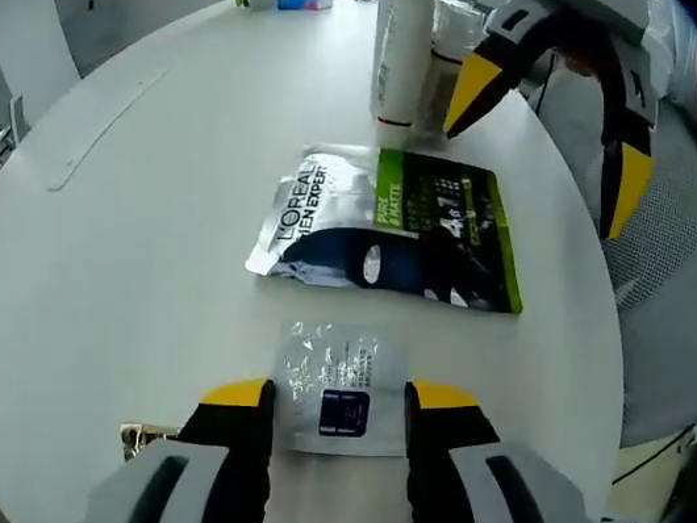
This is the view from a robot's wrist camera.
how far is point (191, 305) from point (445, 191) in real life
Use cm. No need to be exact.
18 cm
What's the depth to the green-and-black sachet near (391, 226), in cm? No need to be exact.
17 cm
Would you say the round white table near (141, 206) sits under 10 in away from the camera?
Yes
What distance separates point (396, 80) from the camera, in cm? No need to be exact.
14 cm
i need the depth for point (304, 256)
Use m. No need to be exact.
0.15 m
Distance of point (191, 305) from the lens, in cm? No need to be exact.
14 cm
